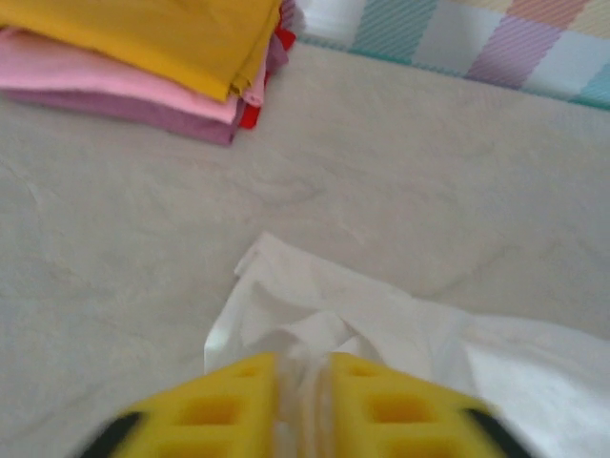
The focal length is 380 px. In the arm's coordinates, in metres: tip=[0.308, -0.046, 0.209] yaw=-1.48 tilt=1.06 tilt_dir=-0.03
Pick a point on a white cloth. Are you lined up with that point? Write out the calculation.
White cloth: at (315, 315)
Going straight down, the gripper lands at: (242, 439)
Gap right in the image ≈ 0.049 m
Gap up in the image ≈ 0.084 m
Image right, in the arm's axes = (cos(yaw), sin(yaw)) = (cos(-1.48), sin(-1.48)) = (0.091, -0.996)
Image up, in the arm's axes = (-sin(yaw), cos(yaw)) = (0.996, 0.091)
Move = gap right × image right + gap up × image up = 0.049 × (0.091, -0.996) + 0.084 × (0.996, 0.091) = (0.088, -0.041) m
Goal = tip + move = (0.308, -0.046) + (0.088, -0.041) = (0.396, -0.087) m
Length of the move = √(0.088² + (-0.041)²) = 0.097 m
Lined up (within 0.02 m)? 0.097 ≥ 0.02, so no
